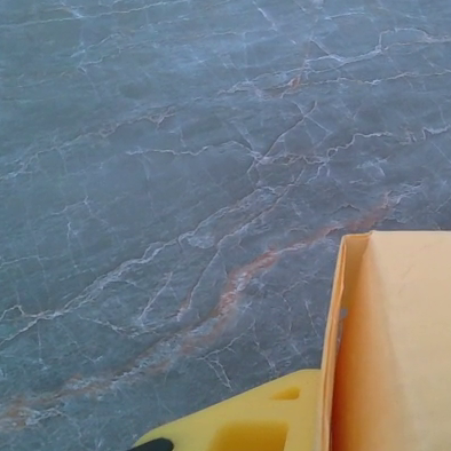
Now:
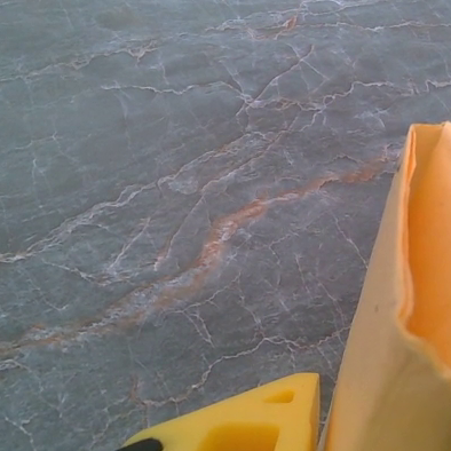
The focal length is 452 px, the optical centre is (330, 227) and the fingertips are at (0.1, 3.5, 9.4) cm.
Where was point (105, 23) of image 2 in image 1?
[128, 93]
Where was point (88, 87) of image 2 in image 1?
[114, 153]
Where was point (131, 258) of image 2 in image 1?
[156, 310]
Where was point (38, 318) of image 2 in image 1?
[75, 370]
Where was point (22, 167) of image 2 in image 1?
[58, 231]
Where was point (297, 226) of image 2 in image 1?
[305, 273]
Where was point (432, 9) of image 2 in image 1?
[426, 59]
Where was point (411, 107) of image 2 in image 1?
[409, 154]
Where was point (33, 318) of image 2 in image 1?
[71, 370]
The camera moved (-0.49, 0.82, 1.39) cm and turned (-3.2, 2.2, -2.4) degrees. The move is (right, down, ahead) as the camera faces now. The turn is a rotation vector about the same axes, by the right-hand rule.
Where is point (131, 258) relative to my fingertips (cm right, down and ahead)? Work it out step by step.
Match in image 1: (156, 310)
Lens distortion: small, but the point shifts too little to triangulate reliably
Estimated depth ≈ 14.5 cm
Right of the camera = (x - centre x) * depth / focal length = (131 - 330) * 14.5 / 452 = -6.4 cm
Down from the camera = (y - centre y) * depth / focal length = (258 - 227) * 14.5 / 452 = 1.0 cm
From the fingertips = (right, down, depth) - fingertips = (-6.4, 1.0, 14.5) - (0.1, 3.5, 9.4) = (-6.5, -2.5, 5.1) cm
Would the fingertips close on that exact spot? no
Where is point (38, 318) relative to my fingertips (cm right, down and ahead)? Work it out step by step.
Match in image 1: (75, 370)
Lens distortion: small
Without the rotation = (75, 370) rotated by (3.2, -2.2, 2.4) degrees = (50, 334)
Disparity in y = 334 - 318 = 16 px
Pixels from centre = 334 - 227 = 107 px
Depth = (focal length * move down - pixels from centre * move ahead) / disparity = (452 * 0.82 - 107 * 1.39) / 16 = (370.64 - 148.73) / 16 = 221.91 / 16 = 13.9 cm
Right of the camera = (x - centre x) * depth / focal length = (38 - 330) * 13.9 / 452 = -9.0 cm
Down from the camera = (y - centre y) * depth / focal length = (318 - 227) * 13.9 / 452 = 2.8 cm
From the fingertips = (right, down, depth) - fingertips = (-9.0, 2.8, 13.9) - (0.1, 3.5, 9.4) = (-9.1, -0.7, 4.5) cm
Would the fingertips close on that exact spot? no
